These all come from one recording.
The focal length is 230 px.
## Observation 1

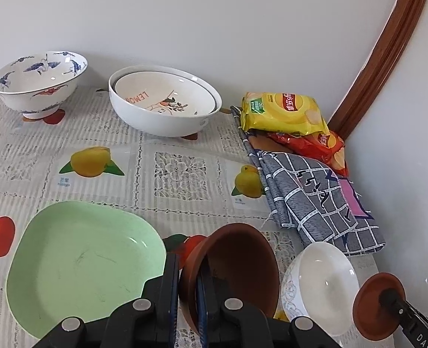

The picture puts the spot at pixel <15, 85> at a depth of 28.6 centimetres.
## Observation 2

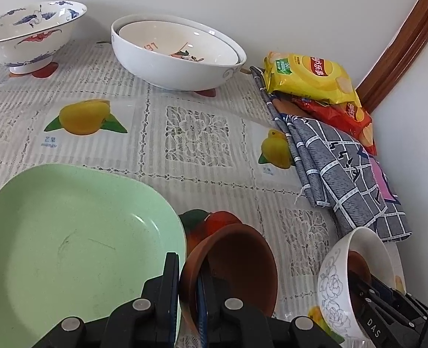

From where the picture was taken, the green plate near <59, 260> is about 12.4 centimetres away.
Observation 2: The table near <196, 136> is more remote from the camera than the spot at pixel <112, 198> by 10.5 centimetres.
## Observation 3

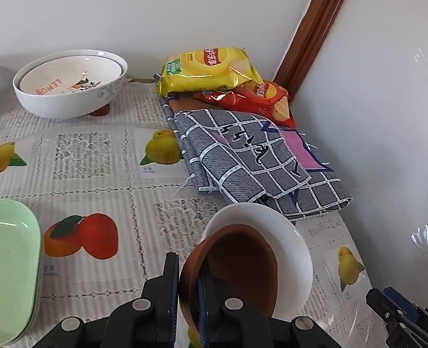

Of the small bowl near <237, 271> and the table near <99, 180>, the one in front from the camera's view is the small bowl.
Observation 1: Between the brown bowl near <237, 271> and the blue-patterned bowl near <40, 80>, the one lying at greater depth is the blue-patterned bowl.
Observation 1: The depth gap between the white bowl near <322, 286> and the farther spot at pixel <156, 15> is 9.9 centimetres.
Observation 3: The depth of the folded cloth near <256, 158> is 33.6 centimetres.
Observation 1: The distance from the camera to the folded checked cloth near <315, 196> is 37.4 centimetres.
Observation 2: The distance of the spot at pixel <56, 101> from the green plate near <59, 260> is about 19.1 centimetres.
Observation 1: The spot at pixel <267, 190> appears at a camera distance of 36.2 centimetres.
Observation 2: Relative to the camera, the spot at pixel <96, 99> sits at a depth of 23.8 centimetres.
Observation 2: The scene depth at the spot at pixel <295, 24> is 38.9 centimetres.
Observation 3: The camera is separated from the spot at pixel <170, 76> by 37.5 centimetres.
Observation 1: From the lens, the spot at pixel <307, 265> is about 26.1 centimetres away.
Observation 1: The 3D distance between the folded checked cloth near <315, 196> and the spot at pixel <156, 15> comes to 44.6 centimetres.
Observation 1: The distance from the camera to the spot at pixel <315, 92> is 56.9 centimetres.
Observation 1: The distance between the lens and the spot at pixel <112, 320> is 5.7 centimetres.
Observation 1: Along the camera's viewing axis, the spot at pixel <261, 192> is 37.4 centimetres out.
